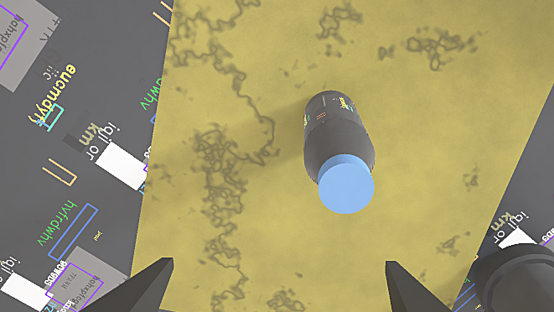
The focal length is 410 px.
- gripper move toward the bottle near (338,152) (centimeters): right: 2.6, up: 0.9, forward: 8.7
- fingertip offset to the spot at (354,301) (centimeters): right: 5.2, down: 20.1, forward: 20.7
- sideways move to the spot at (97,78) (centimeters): left: 16.4
